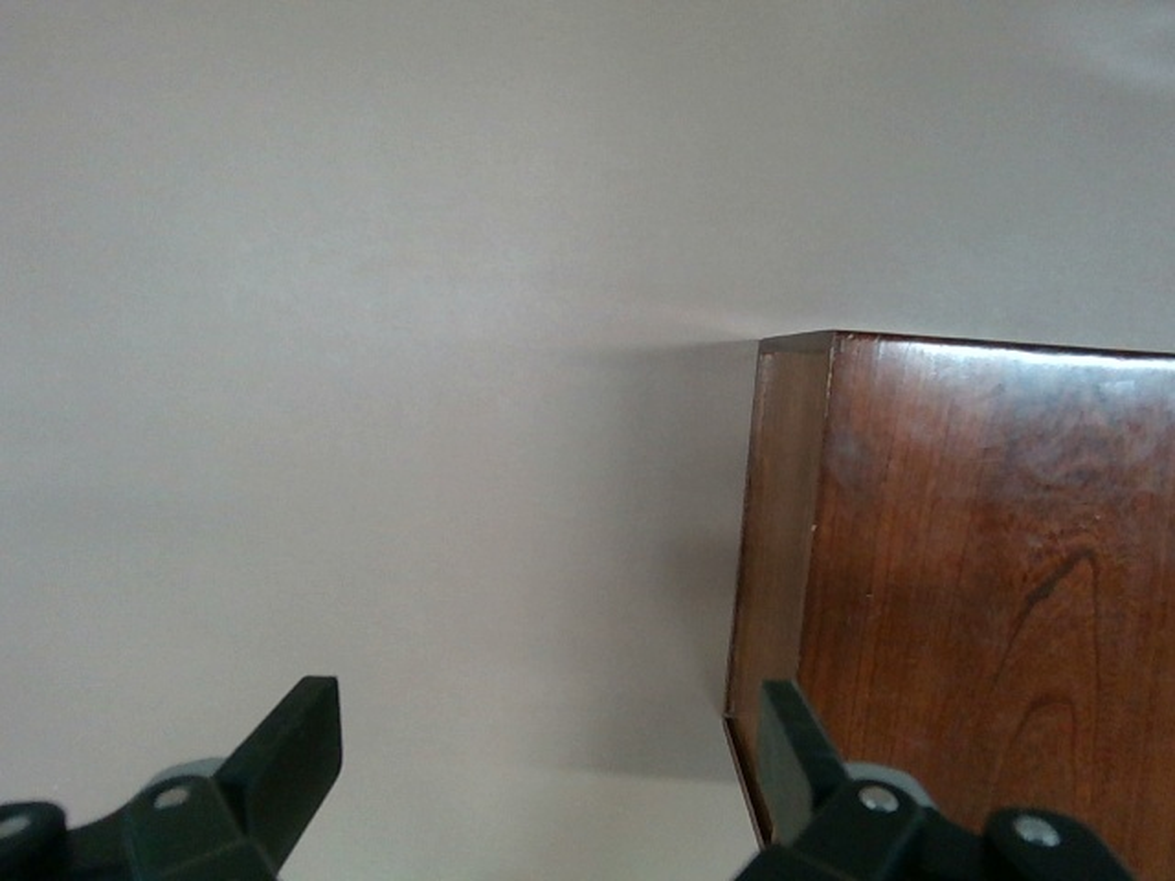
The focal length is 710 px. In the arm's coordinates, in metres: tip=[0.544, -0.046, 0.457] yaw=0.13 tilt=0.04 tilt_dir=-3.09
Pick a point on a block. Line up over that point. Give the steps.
Block: at (957, 560)
Going straight down, the gripper lands at: (601, 474)
Gap right in the image ≈ 0.210 m
Gap up in the image ≈ -0.026 m
Image right, in the arm's axes = (cos(yaw), sin(yaw)) = (cos(0.13), sin(0.13)) = (0.992, 0.130)
Image up, in the arm's axes = (-sin(yaw), cos(yaw)) = (-0.130, 0.992)
Move = gap right × image right + gap up × image up = 0.210 × (0.992, 0.130) + (-0.026) × (-0.130, 0.992) = (0.212, 0.002) m
New position = tip + move = (0.544, -0.046) + (0.212, 0.002) = (0.756, -0.044) m
Length of the move = √(0.212² + 0.002²) = 0.212 m
Lined up before moving (within 0.02 m)? 0.212 ≥ 0.02, so no
